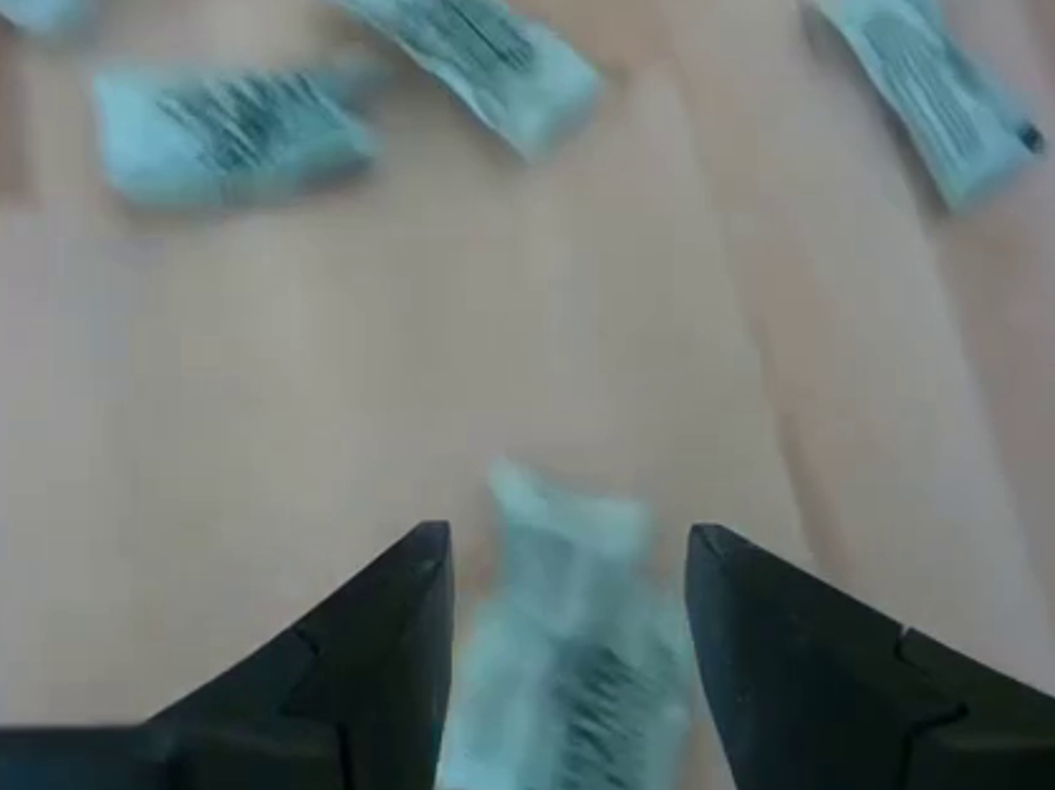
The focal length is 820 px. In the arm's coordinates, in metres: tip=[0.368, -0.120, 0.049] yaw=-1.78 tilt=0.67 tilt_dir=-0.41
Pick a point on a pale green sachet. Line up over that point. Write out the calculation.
Pale green sachet: pixel (500, 59)
Going straight down, the gripper lands at: (526, 587)
Gap right in the image ≈ -0.006 m
Gap up in the image ≈ 0.102 m
Image right, in the arm's axes = (cos(yaw), sin(yaw)) = (cos(-1.78), sin(-1.78)) = (-0.208, -0.978)
Image up, in the arm's axes = (-sin(yaw), cos(yaw)) = (0.978, -0.208)
Move = gap right · image right + gap up · image up = -0.006 · (-0.208, -0.978) + 0.102 · (0.978, -0.208) = (0.101, -0.015) m
Target = tip + move = (0.368, -0.120) + (0.101, -0.015) = (0.469, -0.135) m
Distance to move = √(0.101² + (-0.015)²) = 0.102 m
Lined up before the move (within 0.02 m)? 0.102 ≥ 0.02, so no
